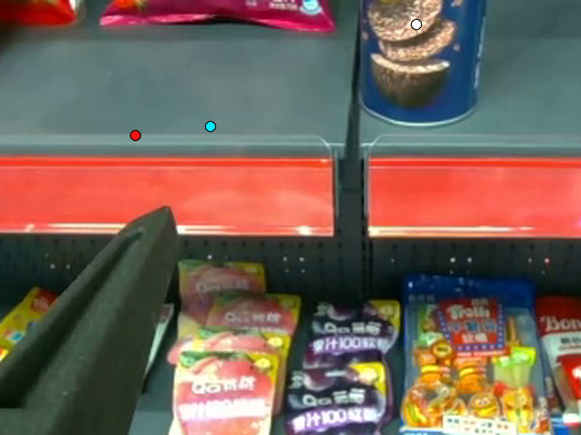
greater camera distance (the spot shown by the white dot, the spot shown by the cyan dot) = spot shown by the cyan dot
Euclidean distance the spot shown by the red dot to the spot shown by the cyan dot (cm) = 3.9
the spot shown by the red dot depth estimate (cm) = 32.5
